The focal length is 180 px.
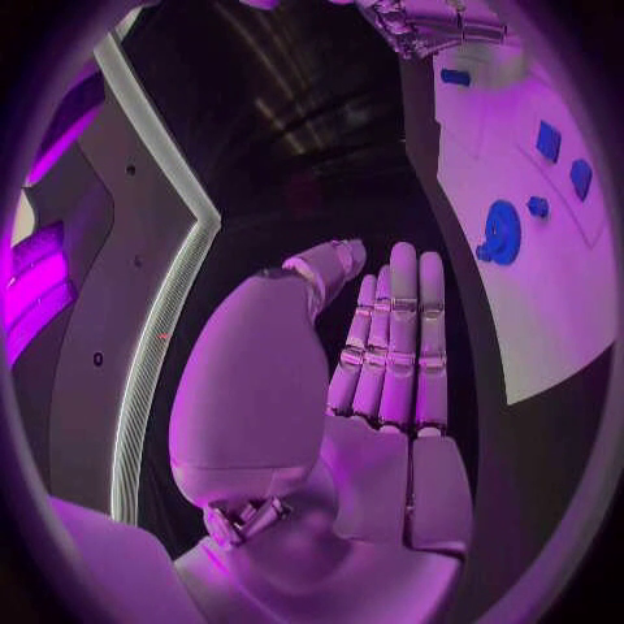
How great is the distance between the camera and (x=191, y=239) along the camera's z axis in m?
1.343

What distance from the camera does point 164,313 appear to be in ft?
3.617

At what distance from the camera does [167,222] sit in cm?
115.6

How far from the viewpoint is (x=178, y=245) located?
1.253m

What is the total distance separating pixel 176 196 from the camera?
1219 millimetres

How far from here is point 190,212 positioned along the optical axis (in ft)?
4.426

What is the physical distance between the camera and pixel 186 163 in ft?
4.203

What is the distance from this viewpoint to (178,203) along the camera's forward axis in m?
1.245

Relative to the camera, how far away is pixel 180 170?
4.024 feet
